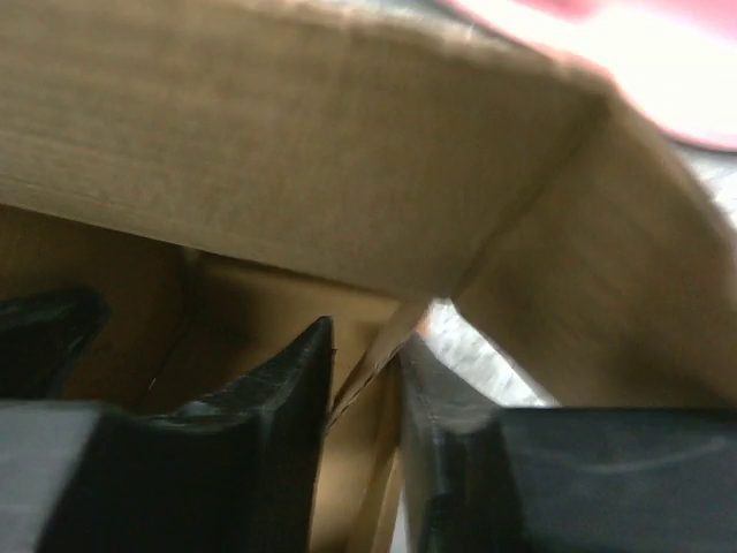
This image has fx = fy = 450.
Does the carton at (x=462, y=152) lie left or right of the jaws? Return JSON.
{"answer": "right"}
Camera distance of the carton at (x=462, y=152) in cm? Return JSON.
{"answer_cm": 7.3}
